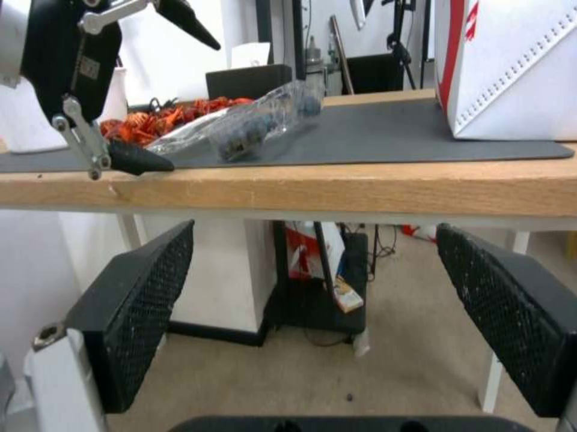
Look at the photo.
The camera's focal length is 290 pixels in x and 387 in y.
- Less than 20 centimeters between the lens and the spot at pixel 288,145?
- no
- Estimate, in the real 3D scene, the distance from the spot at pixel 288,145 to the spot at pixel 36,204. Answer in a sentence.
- As the crow flies, the spot at pixel 288,145 to the spot at pixel 36,204 is 31 centimeters.
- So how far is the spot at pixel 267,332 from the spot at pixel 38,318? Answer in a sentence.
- A string stretched from the spot at pixel 267,332 to the spot at pixel 38,318 would measure 99 centimeters.
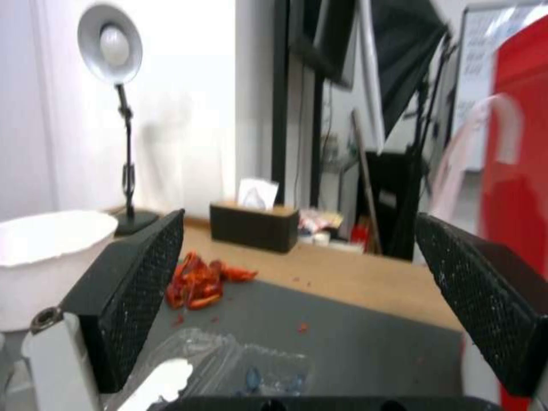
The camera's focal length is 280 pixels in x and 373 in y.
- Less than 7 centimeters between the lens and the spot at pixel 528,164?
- no
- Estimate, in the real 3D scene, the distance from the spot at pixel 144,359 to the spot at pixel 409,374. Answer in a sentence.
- As the crow flies, the spot at pixel 144,359 to the spot at pixel 409,374 is 36 centimeters.
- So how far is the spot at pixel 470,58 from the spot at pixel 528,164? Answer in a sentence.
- A string stretched from the spot at pixel 470,58 to the spot at pixel 528,164 would measure 243 centimeters.
